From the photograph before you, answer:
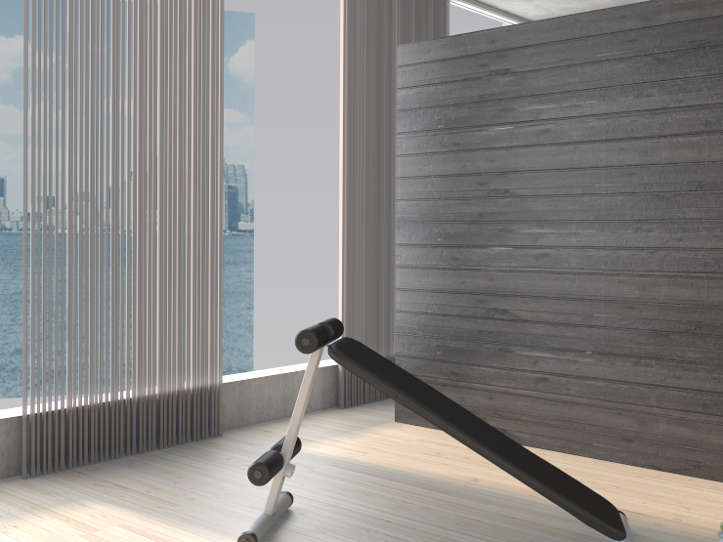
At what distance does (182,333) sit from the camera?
14.5 ft

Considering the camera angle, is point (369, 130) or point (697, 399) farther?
point (369, 130)

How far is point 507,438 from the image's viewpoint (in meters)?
3.10

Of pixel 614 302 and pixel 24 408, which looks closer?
pixel 24 408

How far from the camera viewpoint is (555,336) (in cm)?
428

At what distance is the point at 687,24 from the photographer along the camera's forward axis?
3.80m

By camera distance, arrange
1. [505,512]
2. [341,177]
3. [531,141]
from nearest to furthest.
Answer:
[505,512] → [531,141] → [341,177]

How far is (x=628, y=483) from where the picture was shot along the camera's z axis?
3.75 m

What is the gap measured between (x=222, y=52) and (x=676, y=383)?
2.78 metres

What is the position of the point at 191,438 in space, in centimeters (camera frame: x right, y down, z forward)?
(-87, 86, 449)

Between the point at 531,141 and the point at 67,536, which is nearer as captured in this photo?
the point at 67,536

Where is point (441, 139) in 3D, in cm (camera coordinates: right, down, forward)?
(43, -72, 470)

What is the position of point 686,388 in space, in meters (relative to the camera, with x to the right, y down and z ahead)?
(1.44, 0.52, 3.86)

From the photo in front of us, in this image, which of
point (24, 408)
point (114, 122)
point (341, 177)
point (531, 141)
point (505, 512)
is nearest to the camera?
point (505, 512)

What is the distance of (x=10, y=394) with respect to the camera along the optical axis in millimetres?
31605

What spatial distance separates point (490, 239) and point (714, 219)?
1148mm

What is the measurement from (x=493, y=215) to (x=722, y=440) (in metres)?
1.53

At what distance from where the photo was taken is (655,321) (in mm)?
3941

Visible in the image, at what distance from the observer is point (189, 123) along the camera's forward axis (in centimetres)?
437

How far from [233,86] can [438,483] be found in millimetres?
31549

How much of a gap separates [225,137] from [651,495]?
103 feet

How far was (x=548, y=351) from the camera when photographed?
431cm

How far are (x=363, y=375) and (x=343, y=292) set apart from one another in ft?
7.89
